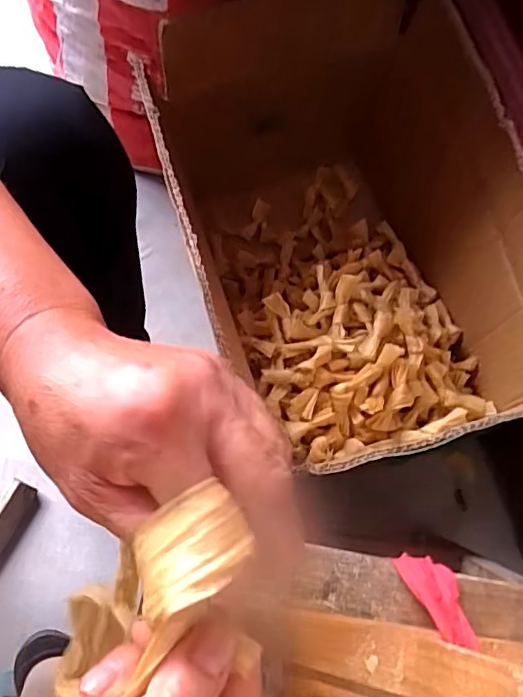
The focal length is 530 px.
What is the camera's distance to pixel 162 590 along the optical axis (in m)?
0.161

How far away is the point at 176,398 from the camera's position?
0.168m

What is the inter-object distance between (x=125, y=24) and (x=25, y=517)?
1.875ft

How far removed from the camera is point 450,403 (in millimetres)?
597

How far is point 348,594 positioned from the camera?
29.5cm

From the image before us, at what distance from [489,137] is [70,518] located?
2.047 feet

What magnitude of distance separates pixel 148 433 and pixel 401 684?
207 millimetres

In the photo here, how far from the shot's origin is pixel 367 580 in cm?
29.9

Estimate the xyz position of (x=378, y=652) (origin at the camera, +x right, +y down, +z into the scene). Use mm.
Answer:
(62, 162, 266)

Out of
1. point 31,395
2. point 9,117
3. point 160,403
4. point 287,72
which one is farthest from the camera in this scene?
point 287,72

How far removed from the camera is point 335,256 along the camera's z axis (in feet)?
2.381

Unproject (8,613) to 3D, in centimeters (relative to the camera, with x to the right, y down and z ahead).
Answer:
(-30.3, 31.9, 57.8)

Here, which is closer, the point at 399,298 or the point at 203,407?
the point at 203,407

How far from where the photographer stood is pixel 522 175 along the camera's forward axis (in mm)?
522

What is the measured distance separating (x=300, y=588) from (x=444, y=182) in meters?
0.561

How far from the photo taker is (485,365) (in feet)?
2.033

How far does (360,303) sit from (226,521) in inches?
18.44

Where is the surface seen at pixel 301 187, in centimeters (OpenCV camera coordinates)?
(5.2, -21.4, 76.6)

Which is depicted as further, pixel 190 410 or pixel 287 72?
pixel 287 72

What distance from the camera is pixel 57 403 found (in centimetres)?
17.7

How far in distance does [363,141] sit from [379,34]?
0.131m

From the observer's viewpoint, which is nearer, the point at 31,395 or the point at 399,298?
the point at 31,395

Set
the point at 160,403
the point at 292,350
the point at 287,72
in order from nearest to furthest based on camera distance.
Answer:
1. the point at 160,403
2. the point at 292,350
3. the point at 287,72
